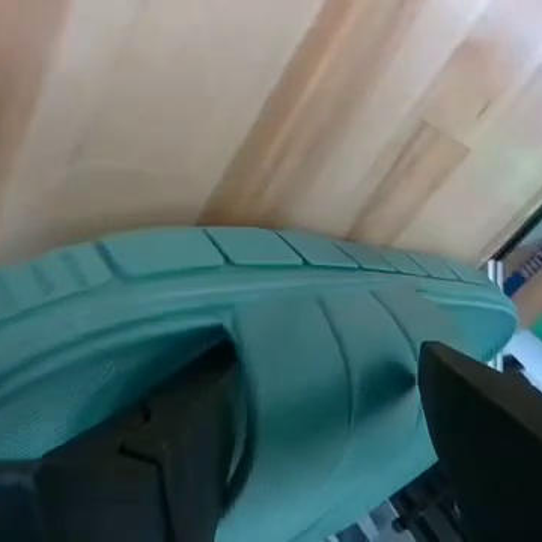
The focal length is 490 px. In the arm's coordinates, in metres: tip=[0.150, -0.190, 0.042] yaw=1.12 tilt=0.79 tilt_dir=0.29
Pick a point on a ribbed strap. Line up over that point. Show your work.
Ribbed strap: at (312, 377)
Going straight down, the gripper lands at: (332, 360)
Offset right in the image ≈ -0.007 m
Offset up in the image ≈ 0.005 m (measured parallel to the ground, though from here the point appears below the landing spot)
Image right, in the arm's axes = (cos(yaw), sin(yaw)) = (cos(1.12), sin(1.12)) = (0.436, 0.900)
Image up, in the arm's axes = (-sin(yaw), cos(yaw)) = (-0.900, 0.436)
Move = offset right × image right + offset up × image up = -0.007 × (0.436, 0.900) + 0.005 × (-0.900, 0.436) = (-0.008, -0.004) m
Goal = tip + move = (0.150, -0.190) + (-0.008, -0.004) = (0.142, -0.194) m
Distance to move = √((-0.008)² + (-0.004)²) = 0.009 m
Lined up to begin with (within 0.02 m)? 0.009 < 0.02, so yes
